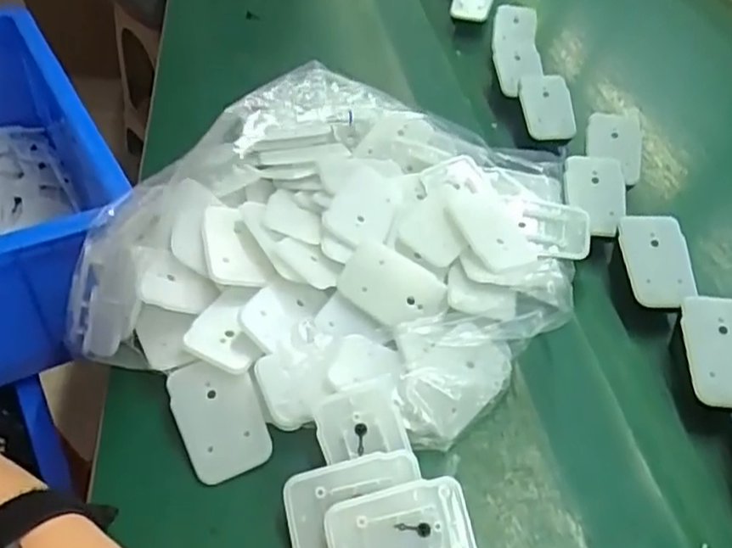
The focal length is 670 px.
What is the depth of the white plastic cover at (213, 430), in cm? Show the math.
Opposite edges: (197, 361), (240, 474)
Physical span: about 6.7 cm
Span in the image = sqrt((240 - 197)^2 + (474 - 361)^2) = 121 px
Distance from the camera = focal length * physical span / span in the image = 670 * 6.7 / 121 = 37.1 cm
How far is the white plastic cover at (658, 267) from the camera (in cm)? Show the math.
Opposite edges: (645, 215), (668, 308)
Physical span: about 6.4 cm
Span in the image = sqrt((668 - 645)^2 + (308 - 215)^2) = 96 px
Distance from the camera = focal length * physical span / span in the image = 670 * 6.4 / 96 = 44.7 cm
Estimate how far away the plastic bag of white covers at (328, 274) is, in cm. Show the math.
Opposite edges: (210, 483), (544, 153)
Physical span: about 31.5 cm
Span in the image = sqrt((544 - 210)^2 + (483 - 153)^2) = 470 px
Distance from the camera = focal length * physical span / span in the image = 670 * 31.5 / 470 = 44.9 cm
